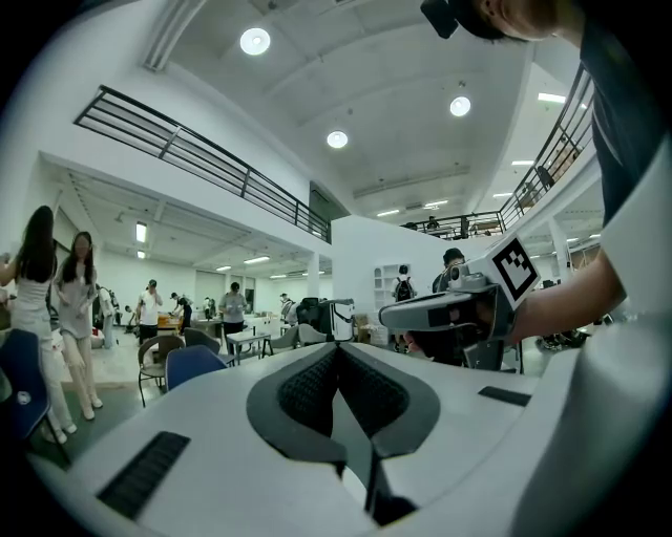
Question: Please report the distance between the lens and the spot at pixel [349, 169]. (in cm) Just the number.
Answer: 672.4

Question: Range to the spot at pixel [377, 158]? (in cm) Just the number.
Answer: 610.2

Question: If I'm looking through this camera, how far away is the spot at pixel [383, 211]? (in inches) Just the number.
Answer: 394.2

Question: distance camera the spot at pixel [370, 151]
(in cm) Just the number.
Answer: 570.7

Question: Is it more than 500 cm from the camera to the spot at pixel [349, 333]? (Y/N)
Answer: N.

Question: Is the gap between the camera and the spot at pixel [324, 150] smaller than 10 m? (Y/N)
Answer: Y.

